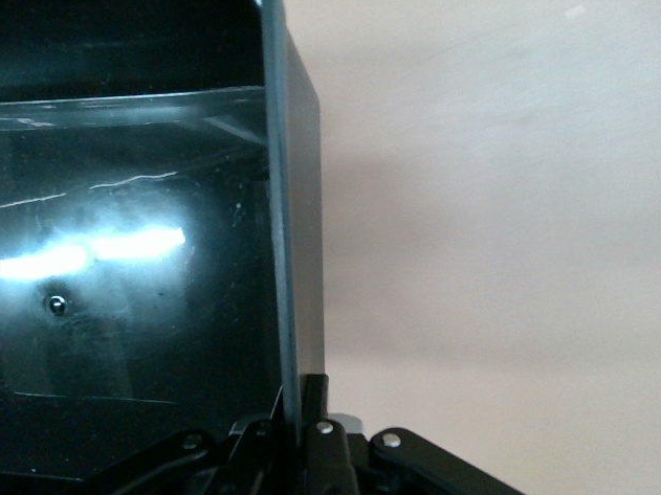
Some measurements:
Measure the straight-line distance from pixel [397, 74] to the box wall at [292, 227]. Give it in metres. ~0.254 m
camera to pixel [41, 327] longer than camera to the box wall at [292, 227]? Yes
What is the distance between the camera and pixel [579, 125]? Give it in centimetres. ~30.0 cm
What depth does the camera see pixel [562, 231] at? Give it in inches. ~12.6 in
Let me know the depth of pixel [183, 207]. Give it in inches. ~8.3 in
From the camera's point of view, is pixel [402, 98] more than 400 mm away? No
